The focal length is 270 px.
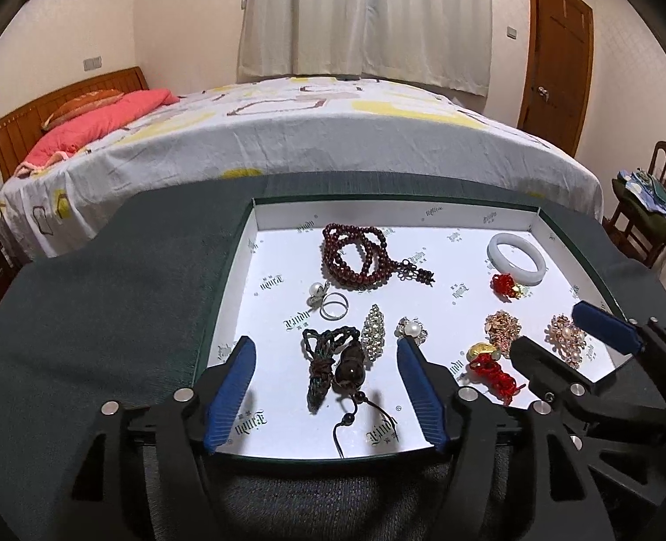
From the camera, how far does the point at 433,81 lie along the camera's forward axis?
132.0cm

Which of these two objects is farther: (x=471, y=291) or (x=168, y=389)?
(x=471, y=291)

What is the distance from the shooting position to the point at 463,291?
19.9 cm

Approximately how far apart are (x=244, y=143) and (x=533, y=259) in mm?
447

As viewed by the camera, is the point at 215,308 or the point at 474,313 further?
the point at 474,313

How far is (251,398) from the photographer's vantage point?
13.7 centimetres

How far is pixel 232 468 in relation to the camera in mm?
106

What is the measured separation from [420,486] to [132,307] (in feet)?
0.783

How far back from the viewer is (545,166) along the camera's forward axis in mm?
386

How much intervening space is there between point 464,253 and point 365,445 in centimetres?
18.9

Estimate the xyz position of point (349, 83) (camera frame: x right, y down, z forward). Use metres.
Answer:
(0.087, -0.936, 1.117)

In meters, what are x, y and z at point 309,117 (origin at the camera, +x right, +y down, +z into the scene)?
(-0.037, -0.250, 0.389)

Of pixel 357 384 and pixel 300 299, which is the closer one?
pixel 357 384

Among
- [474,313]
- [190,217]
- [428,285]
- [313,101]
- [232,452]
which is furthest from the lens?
[313,101]

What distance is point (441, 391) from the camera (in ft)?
0.254

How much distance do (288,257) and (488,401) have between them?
0.613 ft

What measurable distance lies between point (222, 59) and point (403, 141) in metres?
1.727

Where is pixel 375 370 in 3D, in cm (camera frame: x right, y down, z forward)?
(2.5, 6.0, 15.2)

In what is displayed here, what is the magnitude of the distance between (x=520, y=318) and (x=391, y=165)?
31.7 centimetres

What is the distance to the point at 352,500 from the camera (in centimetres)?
9.7

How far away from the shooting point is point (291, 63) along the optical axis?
132.2 centimetres

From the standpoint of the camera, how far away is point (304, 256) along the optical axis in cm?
22.6

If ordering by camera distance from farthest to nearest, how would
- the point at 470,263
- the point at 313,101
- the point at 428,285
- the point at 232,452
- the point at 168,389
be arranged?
the point at 313,101, the point at 470,263, the point at 428,285, the point at 168,389, the point at 232,452
